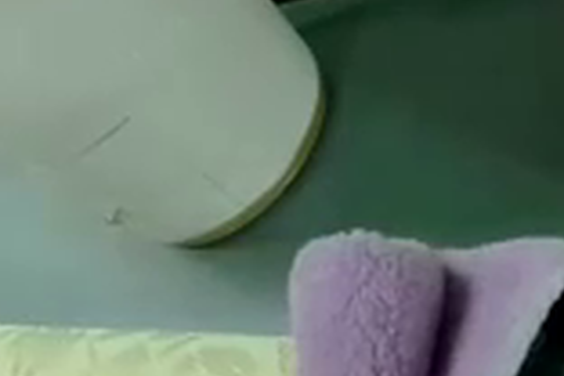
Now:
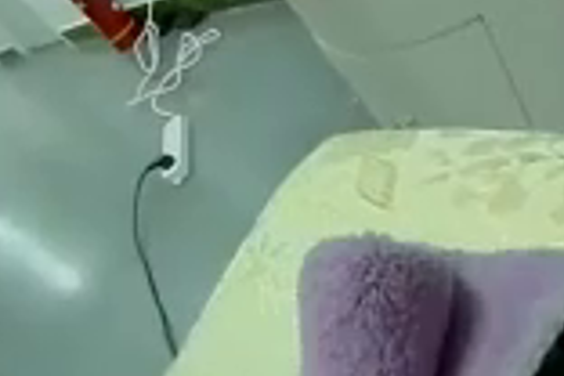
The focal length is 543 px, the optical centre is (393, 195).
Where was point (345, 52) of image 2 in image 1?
[38, 167]
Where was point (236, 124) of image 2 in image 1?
[9, 222]
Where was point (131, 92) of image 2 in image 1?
out of view
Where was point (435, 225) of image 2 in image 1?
out of view
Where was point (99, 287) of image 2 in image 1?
out of view
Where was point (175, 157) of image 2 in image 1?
out of view
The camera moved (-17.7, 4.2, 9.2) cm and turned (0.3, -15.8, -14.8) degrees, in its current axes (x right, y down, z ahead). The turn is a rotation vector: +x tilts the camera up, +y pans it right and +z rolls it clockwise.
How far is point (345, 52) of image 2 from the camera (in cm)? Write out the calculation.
Same point in image 1: (38, 167)
Lens distortion: too large to triangulate
Depth by eye ≈ 59.2 cm
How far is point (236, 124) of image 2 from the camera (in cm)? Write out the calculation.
Same point in image 1: (9, 222)
Lens distortion: too large to triangulate
Depth by eye ≈ 116.1 cm
